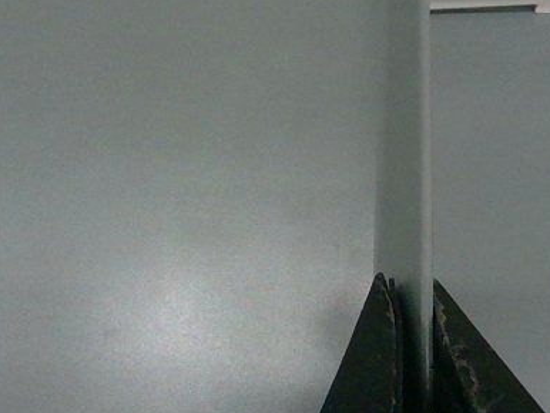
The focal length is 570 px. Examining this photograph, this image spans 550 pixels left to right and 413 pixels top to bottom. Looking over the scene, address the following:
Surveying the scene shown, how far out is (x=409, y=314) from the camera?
88 mm

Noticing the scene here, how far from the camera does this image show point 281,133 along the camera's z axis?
0.390 feet

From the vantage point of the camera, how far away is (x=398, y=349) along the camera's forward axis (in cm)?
8.0

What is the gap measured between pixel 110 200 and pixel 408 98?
6.2cm

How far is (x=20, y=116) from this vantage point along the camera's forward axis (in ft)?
0.422

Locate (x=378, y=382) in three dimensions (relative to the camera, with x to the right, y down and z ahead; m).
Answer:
(0.013, 0.022, 0.074)

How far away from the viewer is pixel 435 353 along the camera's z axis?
80 millimetres

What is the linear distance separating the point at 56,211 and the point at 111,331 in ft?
0.090

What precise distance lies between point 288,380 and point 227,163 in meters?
0.044

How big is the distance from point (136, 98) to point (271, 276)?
0.164ft

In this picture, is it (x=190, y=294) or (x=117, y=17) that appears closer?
(x=190, y=294)

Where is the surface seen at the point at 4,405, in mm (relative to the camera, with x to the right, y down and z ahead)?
(-46, 34, 109)

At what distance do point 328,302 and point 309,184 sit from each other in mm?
24

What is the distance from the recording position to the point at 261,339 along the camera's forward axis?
0.344ft

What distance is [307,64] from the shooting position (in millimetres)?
124

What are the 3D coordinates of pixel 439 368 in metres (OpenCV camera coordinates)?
(0.023, 0.022, 0.079)

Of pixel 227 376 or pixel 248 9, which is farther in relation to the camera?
pixel 248 9

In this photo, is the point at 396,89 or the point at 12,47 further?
the point at 12,47

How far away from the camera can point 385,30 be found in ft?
0.403

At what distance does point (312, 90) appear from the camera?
0.121 m
